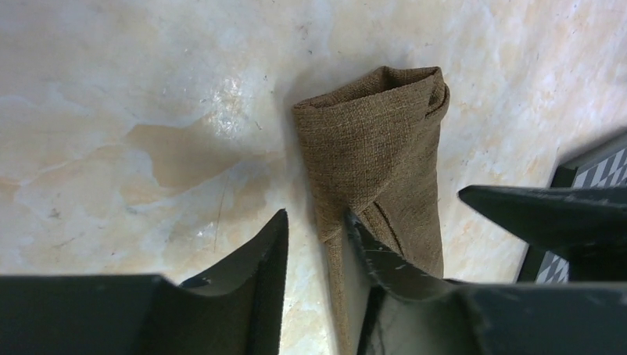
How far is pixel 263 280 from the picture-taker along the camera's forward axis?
0.259 feet

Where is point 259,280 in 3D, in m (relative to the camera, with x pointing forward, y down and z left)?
(0.077, 0.023, 0.012)

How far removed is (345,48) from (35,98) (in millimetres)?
115

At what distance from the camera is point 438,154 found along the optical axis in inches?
9.10

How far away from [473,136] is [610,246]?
11.4 centimetres

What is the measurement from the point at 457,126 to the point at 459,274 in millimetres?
172

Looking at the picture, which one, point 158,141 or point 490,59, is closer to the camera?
point 158,141

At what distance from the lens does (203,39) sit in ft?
0.380

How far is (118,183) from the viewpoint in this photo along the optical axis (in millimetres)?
117

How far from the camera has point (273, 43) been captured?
13.1 centimetres

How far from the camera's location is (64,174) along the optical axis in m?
0.106

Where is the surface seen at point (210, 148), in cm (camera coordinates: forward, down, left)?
(13.2, -1.1, 4.0)

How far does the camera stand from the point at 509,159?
0.303 metres

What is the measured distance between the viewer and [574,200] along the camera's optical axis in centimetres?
14.9

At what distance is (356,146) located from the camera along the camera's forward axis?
143mm

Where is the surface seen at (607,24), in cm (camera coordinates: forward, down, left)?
(32.6, -15.0, -28.8)

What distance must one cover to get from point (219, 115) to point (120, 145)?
0.036 m

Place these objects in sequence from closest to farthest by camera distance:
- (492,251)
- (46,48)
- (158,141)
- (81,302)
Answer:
(81,302), (46,48), (158,141), (492,251)

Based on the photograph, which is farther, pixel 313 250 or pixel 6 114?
pixel 313 250

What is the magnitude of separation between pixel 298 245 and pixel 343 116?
79mm

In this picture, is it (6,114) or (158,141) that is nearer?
(6,114)

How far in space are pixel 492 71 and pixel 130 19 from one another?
0.738 feet

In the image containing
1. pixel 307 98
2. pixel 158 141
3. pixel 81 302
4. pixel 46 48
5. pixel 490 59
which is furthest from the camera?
pixel 490 59
